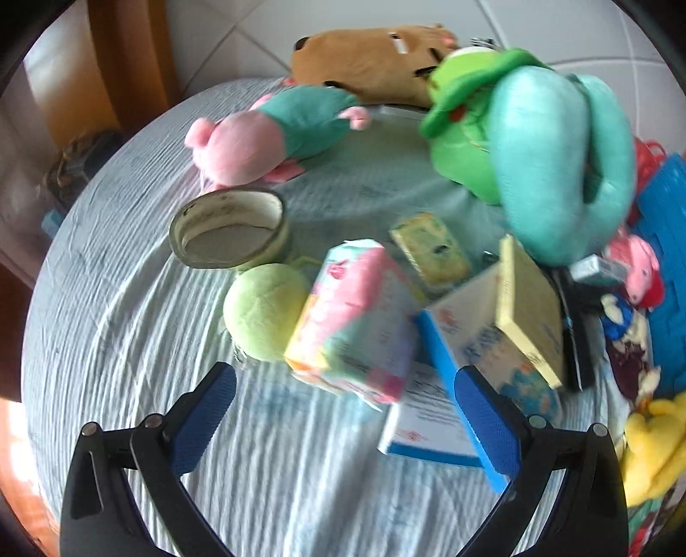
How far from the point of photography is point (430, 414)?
0.531 feet

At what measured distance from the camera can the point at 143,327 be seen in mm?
177

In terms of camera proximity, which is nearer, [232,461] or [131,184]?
[232,461]

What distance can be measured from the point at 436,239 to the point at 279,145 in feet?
0.551

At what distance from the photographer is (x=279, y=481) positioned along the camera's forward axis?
147 millimetres

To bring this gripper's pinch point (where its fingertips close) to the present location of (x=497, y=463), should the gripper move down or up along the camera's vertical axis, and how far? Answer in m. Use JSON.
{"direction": "down", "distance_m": 0.023}

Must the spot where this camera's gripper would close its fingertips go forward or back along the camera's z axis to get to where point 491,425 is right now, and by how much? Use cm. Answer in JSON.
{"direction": "back", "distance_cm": 5.9}

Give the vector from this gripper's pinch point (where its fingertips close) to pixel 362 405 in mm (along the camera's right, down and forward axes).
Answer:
(14, 49, 47)

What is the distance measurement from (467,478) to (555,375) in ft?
0.356

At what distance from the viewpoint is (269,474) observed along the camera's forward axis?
0.487 feet

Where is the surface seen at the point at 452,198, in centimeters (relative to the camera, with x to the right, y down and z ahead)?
(12.7, -10.6, 27.5)

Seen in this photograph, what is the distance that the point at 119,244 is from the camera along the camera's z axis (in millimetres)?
205

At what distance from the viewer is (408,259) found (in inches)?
9.07

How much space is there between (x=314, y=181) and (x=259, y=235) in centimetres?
8.8

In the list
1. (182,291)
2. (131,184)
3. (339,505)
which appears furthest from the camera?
(131,184)

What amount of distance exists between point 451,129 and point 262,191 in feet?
0.766

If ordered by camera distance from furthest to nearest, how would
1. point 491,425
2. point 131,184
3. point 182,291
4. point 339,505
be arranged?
1. point 131,184
2. point 182,291
3. point 339,505
4. point 491,425

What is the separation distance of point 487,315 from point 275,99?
0.264 m

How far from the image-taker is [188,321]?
7.33 inches

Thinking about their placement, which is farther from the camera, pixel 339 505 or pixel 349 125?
pixel 349 125

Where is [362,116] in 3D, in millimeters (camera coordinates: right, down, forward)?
(19, -160, 205)

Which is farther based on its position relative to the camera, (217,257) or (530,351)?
(217,257)

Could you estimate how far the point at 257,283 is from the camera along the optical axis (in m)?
0.157

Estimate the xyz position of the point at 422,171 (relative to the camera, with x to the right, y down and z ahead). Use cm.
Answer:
(9.8, -14.4, 28.9)

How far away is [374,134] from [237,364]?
32.0 centimetres

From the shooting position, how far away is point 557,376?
0.150 metres

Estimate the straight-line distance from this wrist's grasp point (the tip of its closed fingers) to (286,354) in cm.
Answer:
3.3
